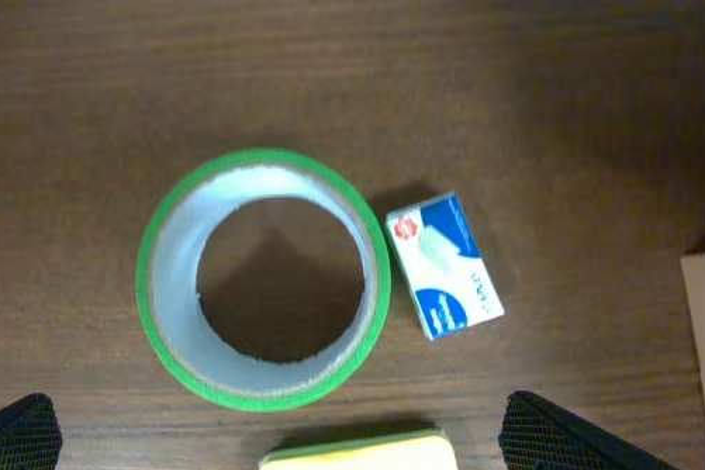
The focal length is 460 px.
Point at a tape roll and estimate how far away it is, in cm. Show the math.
Position in the image: (249, 384)
Opposite edges: (263, 149), (263, 410)
Size in the image = 410 - 149 = 261 px
Real size ≈ 9.0 cm
Depth = focal length × real size / size in the image = 460 × 9.0 / 261 = 15.9 cm
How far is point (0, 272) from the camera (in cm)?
22.7
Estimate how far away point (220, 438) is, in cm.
20.6
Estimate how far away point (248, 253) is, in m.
0.210
